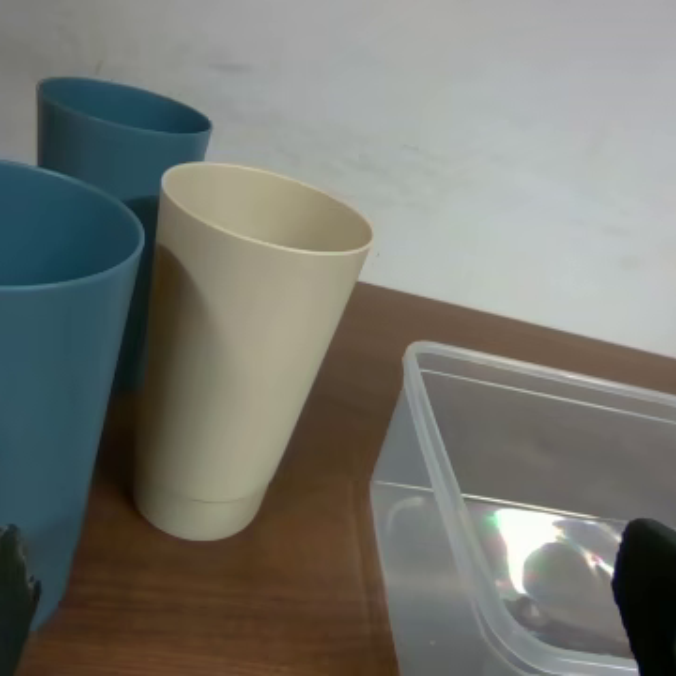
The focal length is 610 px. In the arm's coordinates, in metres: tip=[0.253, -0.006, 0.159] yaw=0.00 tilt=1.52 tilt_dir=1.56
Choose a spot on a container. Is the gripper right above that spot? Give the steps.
Container: at (536, 453)
Where the gripper would land: below the picture
Gap right in the picture: about 0.169 m
Gap up in the picture: about 0.227 m
Picture right, in the arm's axes = (cos(yaw), sin(yaw)) = (cos(0.00), sin(0.00)) = (1.000, 0.000)
Picture up, in the arm's axes = (-sin(yaw), cos(yaw)) = (0.000, 1.000)
Move = gap right * picture right + gap up * picture up = 0.169 * (1.000, 0.000) + 0.227 * (0.000, 1.000) = (0.169, 0.227) m
Target = tip + move = (0.253, -0.006) + (0.169, 0.227) = (0.422, 0.221) m
Distance to move = sqrt(0.169^2 + 0.227^2) = 0.283 m
Lined up (within 0.02 m)? 0.283 >= 0.02, so no
